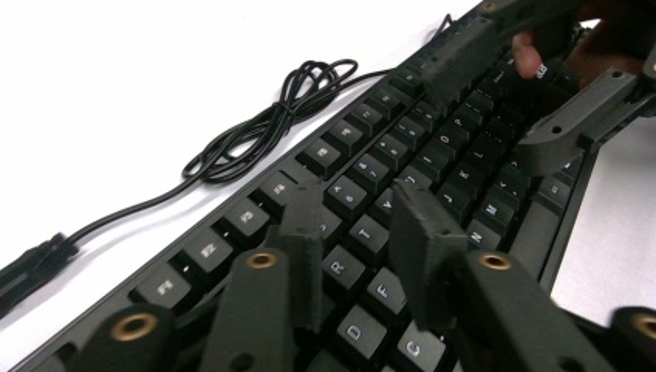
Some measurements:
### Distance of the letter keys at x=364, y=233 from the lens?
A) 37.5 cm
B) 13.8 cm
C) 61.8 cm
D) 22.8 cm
B)

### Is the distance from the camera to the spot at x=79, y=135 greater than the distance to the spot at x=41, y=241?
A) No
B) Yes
B)

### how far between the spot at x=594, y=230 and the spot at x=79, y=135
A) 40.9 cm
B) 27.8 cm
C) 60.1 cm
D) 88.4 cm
B)

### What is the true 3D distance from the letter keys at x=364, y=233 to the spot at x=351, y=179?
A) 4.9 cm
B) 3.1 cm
B)

